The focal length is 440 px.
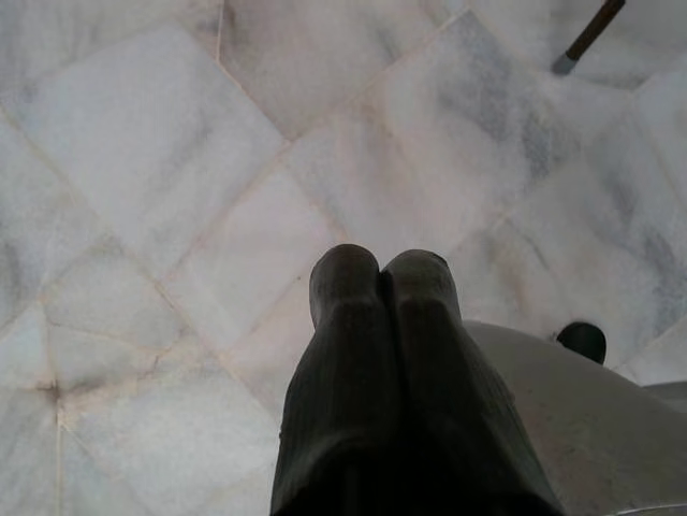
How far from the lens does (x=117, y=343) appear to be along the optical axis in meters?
0.65

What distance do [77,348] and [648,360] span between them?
838 mm

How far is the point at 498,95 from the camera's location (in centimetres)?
63.9

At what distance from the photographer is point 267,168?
646mm

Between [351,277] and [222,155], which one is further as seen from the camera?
[222,155]

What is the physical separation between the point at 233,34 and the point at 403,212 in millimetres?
367

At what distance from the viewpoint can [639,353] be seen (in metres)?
0.62

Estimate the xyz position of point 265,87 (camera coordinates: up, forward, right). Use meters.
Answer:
(0.253, 0.649, -0.115)

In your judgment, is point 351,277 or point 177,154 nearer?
point 351,277

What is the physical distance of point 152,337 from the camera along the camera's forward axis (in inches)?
25.55

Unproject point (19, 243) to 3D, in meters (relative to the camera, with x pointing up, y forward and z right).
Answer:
(0.023, 0.661, -0.490)

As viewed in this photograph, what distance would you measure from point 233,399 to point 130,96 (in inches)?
18.85

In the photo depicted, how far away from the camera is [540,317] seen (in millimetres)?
631

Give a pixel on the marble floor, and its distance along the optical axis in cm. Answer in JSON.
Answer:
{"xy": [161, 162], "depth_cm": 65.3}

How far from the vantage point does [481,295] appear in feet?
2.08

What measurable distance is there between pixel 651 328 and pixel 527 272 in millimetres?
194

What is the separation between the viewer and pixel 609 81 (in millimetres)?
634
